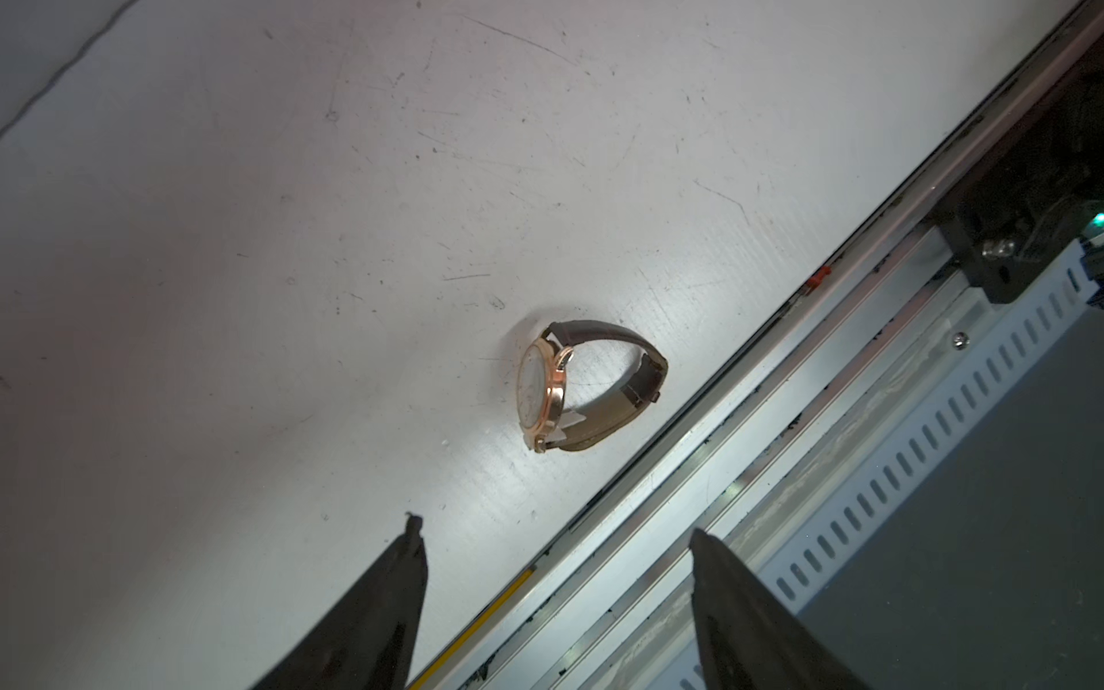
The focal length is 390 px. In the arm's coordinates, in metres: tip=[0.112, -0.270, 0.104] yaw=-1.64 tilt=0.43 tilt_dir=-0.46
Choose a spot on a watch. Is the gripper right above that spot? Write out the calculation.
Watch: at (569, 434)
Where the gripper would land: (524, 446)
Gap right in the picture ≈ 0.021 m
Gap up in the picture ≈ 0.002 m
Picture right, in the arm's axes = (cos(yaw), sin(yaw)) = (cos(-1.64), sin(-1.64)) = (-0.069, -0.998)
Picture up, in the arm's axes = (-sin(yaw), cos(yaw)) = (0.998, -0.069)
Move = gap right × picture right + gap up × picture up = 0.021 × (-0.069, -0.998) + 0.002 × (0.998, -0.069) = (0.001, -0.021) m
Target = tip + move = (0.112, -0.270) + (0.001, -0.021) = (0.113, -0.291) m
Distance to move = √(0.001² + (-0.021)²) = 0.021 m
Lined up (within 0.02 m)? 0.021 ≥ 0.02, so no
